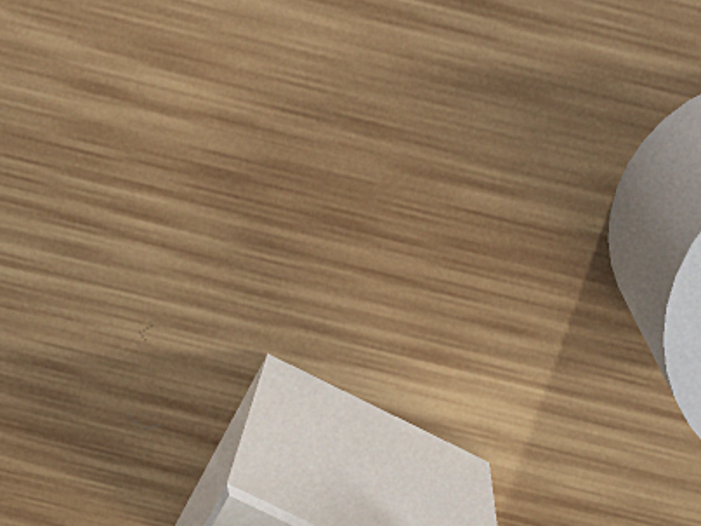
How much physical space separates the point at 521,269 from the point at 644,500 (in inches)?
2.19

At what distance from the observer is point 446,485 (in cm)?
19.3

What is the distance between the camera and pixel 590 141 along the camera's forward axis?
18.8 centimetres

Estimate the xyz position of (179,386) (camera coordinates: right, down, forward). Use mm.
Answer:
(-34, 25, 209)

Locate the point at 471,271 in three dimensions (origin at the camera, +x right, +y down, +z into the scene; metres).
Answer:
(0.023, 0.002, 0.198)

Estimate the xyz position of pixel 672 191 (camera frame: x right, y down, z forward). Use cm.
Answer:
(5.0, -1.1, 16.2)

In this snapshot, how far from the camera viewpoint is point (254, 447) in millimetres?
173

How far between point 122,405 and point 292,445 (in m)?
0.049

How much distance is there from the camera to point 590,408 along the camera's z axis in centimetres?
20.6

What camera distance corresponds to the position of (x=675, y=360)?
15.2 centimetres

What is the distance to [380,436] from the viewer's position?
197 millimetres

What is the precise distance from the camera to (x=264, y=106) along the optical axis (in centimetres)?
18.9

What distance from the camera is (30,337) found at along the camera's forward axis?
0.681 ft

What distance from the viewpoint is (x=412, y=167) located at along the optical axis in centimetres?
19.1
